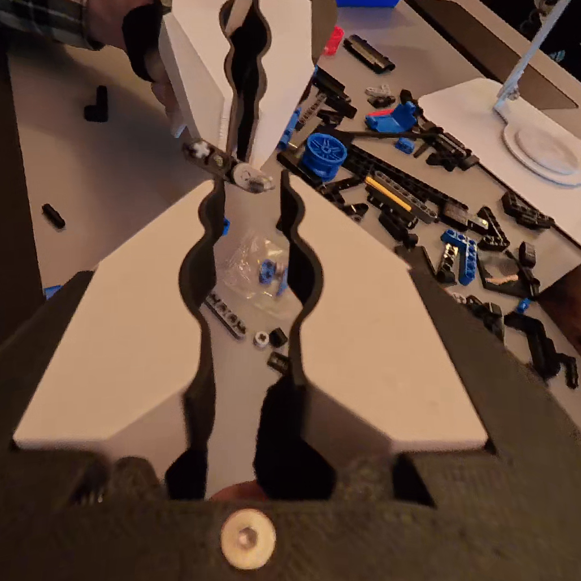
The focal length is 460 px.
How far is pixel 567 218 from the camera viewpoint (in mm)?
402

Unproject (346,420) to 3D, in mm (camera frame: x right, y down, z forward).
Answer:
(8, 18, 72)

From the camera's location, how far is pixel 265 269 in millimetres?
265

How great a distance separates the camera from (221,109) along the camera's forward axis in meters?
0.146

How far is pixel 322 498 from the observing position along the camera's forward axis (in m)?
0.206

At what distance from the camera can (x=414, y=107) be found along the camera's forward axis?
0.390 meters

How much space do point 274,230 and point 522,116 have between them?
1.153 ft

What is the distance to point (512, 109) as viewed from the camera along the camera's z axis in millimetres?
485

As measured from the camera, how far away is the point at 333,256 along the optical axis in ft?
0.325

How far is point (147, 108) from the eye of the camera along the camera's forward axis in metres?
0.312

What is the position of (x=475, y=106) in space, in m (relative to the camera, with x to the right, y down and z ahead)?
(0.190, -0.194, 0.466)

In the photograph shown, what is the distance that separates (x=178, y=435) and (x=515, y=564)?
0.150ft

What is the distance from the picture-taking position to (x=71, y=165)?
263 mm

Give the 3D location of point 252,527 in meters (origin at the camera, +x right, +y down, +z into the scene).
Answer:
(-0.005, 0.026, 0.056)
